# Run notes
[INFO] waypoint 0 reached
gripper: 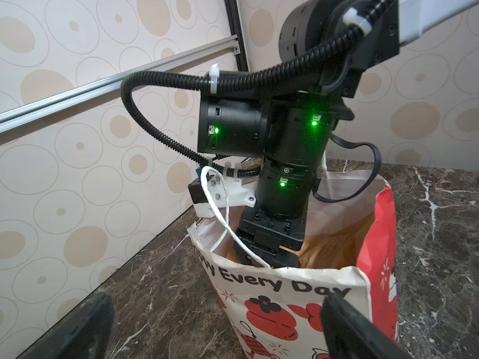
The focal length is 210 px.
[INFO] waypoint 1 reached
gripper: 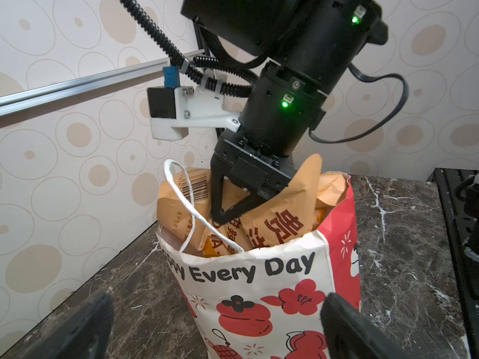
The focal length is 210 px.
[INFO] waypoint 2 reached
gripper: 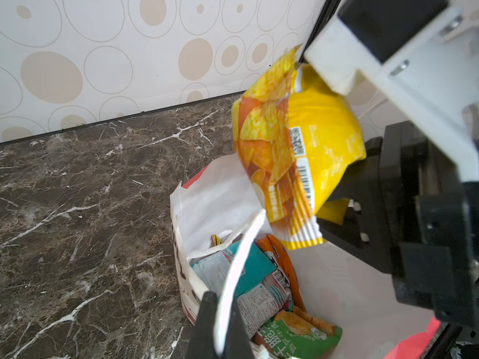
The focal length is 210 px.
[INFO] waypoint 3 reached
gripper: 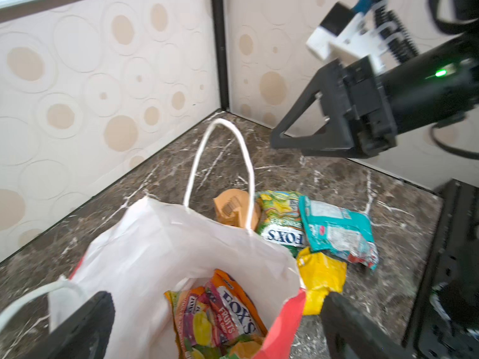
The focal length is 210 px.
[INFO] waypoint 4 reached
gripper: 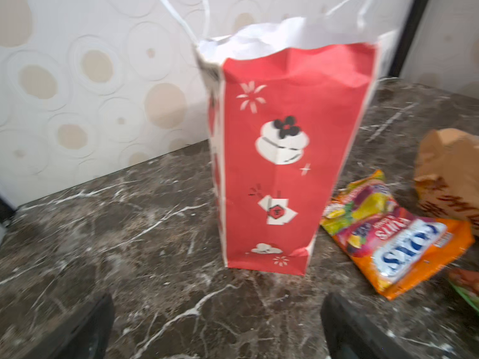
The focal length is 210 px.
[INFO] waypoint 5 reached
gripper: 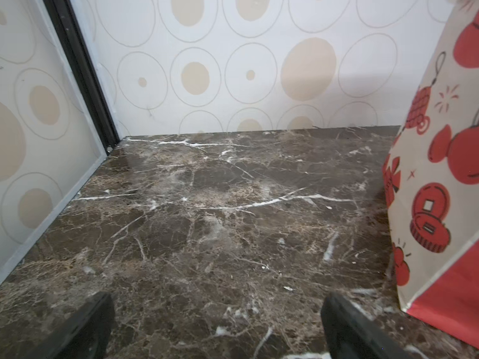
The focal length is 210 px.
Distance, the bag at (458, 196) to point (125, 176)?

Just about 14.9in.

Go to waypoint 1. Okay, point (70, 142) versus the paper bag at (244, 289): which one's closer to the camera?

Looks like the paper bag at (244, 289).

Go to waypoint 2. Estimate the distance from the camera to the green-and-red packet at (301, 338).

Roughly 10.8in from the viewpoint.

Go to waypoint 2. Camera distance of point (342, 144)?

I'd estimate 4.5in.

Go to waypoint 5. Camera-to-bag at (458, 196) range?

Estimated at 6.1in.

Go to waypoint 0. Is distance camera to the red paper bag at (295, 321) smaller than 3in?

No.

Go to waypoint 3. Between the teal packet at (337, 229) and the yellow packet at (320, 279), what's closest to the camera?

The yellow packet is nearer the lens.

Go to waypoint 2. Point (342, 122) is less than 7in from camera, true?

Yes.

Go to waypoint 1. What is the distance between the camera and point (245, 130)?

Depth: 7.1in.

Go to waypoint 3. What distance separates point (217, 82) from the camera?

It's about 33.0in away.

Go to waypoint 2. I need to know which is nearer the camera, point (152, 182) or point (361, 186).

Pretty sure it's point (361, 186).

